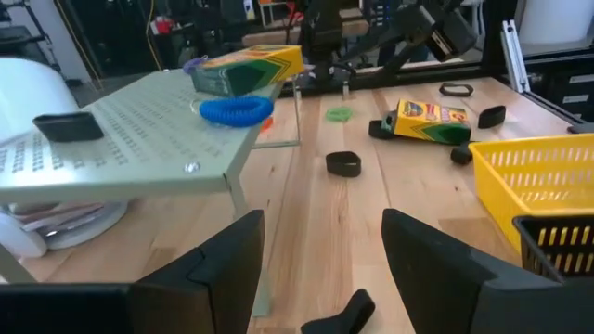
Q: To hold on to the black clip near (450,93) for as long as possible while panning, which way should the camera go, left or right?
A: right
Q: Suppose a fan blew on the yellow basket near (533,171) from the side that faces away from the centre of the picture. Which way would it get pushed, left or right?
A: left
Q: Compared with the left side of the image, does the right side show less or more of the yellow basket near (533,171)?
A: more
